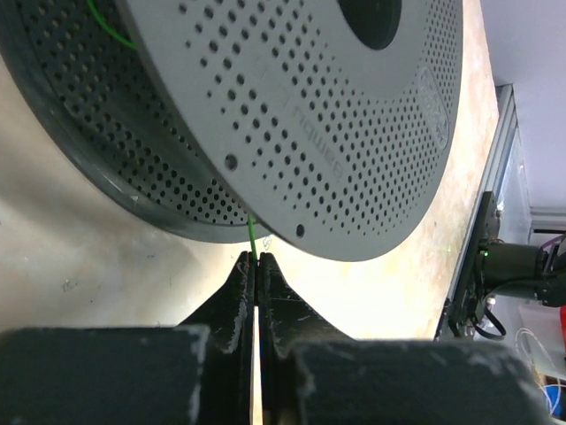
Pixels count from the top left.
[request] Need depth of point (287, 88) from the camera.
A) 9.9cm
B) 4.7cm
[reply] A
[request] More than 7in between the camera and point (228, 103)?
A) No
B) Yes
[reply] A
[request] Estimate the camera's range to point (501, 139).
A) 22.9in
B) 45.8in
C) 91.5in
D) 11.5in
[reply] A
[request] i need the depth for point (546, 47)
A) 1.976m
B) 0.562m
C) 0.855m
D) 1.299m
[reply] B
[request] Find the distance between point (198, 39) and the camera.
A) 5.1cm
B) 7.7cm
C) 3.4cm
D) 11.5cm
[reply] B
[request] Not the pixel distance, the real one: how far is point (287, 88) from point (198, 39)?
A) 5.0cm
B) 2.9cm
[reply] B
